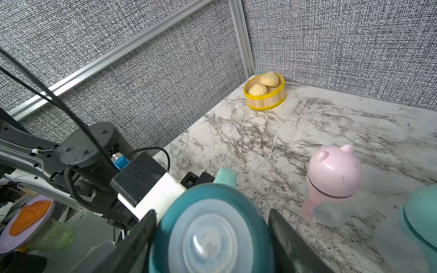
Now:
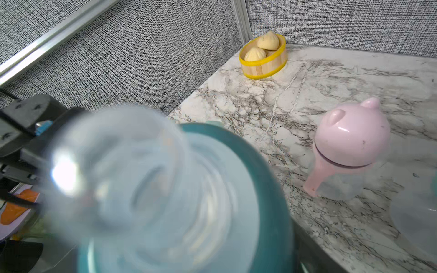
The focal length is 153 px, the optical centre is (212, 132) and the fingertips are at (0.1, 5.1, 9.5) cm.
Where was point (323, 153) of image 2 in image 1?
[314, 184]
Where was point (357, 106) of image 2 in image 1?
[337, 149]
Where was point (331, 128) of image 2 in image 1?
[318, 165]
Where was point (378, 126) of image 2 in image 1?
[353, 166]
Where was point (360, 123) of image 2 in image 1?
[339, 163]
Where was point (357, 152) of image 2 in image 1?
[339, 185]
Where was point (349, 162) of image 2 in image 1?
[335, 193]
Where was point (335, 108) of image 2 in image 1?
[322, 149]
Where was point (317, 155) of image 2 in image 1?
[310, 186]
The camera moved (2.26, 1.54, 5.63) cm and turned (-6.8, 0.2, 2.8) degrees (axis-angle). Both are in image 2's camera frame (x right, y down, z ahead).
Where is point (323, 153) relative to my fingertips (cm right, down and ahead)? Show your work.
In image 1: (314, 184)
Lens distortion: small
Corrected for the turn = (314, 184) rotated by (6.8, -0.2, -2.8) degrees = (312, 160)
Disparity in x = 312 - 323 = -11 px
Pixels from centre = 312 - 212 = 100 px
Depth = (focal length × move right - pixels from centre × move ahead) / disparity = (153 × 2.26 - 100 × 5.63) / (-11) = (345.78 - 563) / (-11) = -217.22 / (-11) = 19.7 cm
Right of the camera ≈ 14.3 cm
Down from the camera ≈ 2.5 cm
From the fingertips = (right, down, depth) - fingertips = (14.3, 2.5, 19.7) - (0.1, 5.1, 9.5) = (14.2, -2.6, 10.2) cm
Between the fingers? no
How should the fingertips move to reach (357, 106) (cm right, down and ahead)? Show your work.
In image 1: (337, 149)
Lens distortion: small
Corrected for the turn = (337, 149) rotated by (6.8, -0.2, -2.8) degrees = (336, 125)
Disparity in x = 336 - 357 = -21 px
Pixels from centre = 336 - 212 = 124 px
Depth = (focal length × move right - pixels from centre × move ahead) / disparity = (153 × 2.26 - 124 × 5.63) / (-21) = (345.78 - 698.12) / (-21) = -352.34 / (-21) = 16.8 cm
Right of the camera ≈ 15.9 cm
Down from the camera ≈ -2.7 cm
From the fingertips = (right, down, depth) - fingertips = (15.9, -2.7, 16.8) - (0.1, 5.1, 9.5) = (15.8, -7.8, 7.3) cm
Between the fingers? no
